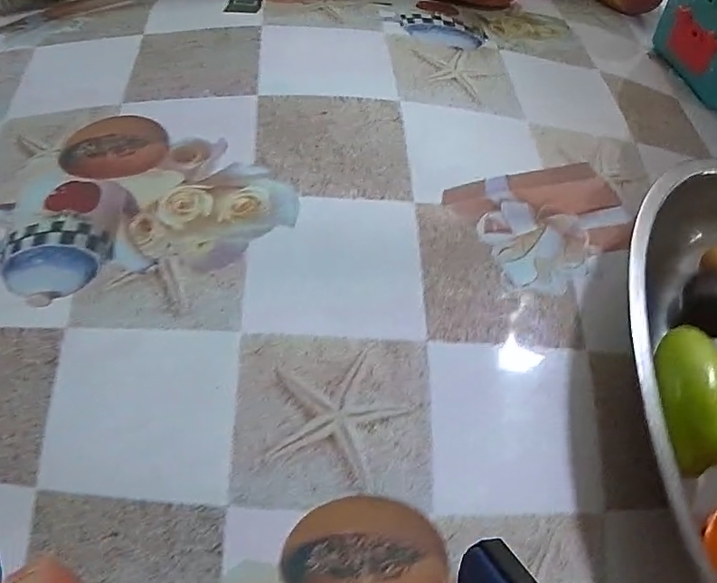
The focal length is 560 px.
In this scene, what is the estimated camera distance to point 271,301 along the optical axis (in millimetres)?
201

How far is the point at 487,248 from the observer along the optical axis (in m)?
0.224

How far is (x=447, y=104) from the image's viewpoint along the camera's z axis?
26.4cm

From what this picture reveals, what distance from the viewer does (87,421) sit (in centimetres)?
16.9

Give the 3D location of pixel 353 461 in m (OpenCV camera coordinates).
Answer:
(0.000, 0.055, 0.175)

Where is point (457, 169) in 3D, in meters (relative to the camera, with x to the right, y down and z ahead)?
(0.046, -0.055, 0.243)

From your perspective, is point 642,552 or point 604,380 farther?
point 604,380

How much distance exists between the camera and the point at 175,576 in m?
0.147

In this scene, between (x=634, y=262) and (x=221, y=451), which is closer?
(x=221, y=451)

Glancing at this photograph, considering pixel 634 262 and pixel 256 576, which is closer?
pixel 256 576

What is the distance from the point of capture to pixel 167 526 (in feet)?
0.509

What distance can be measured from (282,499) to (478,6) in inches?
12.55

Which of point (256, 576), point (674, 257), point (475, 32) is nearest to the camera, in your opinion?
point (256, 576)

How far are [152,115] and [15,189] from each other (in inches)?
2.89

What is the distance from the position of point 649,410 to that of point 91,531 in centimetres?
18.6

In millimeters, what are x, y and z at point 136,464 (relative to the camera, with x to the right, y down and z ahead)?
(-71, 56, 164)

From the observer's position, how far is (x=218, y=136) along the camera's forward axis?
239mm

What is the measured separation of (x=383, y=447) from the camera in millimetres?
179

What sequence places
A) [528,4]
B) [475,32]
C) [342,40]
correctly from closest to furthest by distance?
1. [342,40]
2. [475,32]
3. [528,4]

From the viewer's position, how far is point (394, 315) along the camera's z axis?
20.4 cm

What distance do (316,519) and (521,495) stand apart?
71 mm

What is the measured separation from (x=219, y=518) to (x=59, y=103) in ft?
0.725

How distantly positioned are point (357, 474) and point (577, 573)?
0.283 feet
